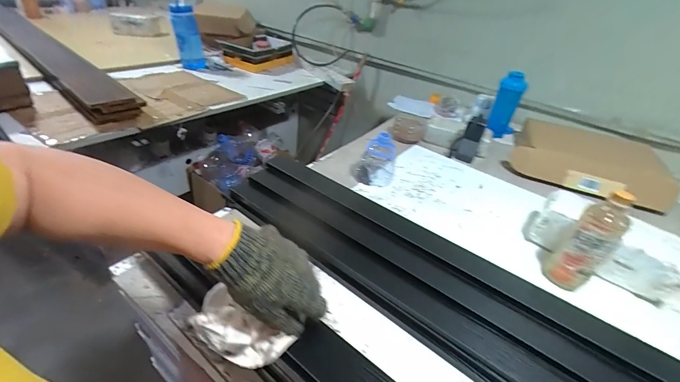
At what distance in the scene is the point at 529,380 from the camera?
1.397ft

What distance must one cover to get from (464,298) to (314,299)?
0.311 meters

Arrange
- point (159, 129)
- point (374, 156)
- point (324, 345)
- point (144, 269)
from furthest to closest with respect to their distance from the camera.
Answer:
point (159, 129)
point (374, 156)
point (144, 269)
point (324, 345)

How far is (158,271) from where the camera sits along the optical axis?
54.1 centimetres

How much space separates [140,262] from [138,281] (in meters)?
0.044

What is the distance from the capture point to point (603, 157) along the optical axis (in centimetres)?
102.2

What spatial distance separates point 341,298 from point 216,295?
0.742 feet

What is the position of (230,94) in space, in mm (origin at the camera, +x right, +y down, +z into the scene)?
(-483, -425, 1413)

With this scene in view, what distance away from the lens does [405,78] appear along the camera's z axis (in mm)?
1731

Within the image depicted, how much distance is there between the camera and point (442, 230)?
718 millimetres

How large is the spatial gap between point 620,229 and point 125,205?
0.715 meters

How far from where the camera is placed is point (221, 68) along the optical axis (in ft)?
5.621

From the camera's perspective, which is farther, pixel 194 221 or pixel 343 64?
pixel 343 64

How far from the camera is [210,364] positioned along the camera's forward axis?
43.0 cm

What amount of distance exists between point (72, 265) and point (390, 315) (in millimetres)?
1641

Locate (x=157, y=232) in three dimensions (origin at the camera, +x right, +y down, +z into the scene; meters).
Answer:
(-0.169, 0.039, 0.299)

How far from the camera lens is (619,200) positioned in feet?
1.752

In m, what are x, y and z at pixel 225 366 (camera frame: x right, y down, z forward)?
(-0.152, 0.232, 0.426)

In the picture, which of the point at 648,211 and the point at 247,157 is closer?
the point at 648,211

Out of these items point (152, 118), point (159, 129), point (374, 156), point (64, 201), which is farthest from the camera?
point (159, 129)

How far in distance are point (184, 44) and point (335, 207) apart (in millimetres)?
1494

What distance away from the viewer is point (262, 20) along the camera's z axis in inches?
99.79
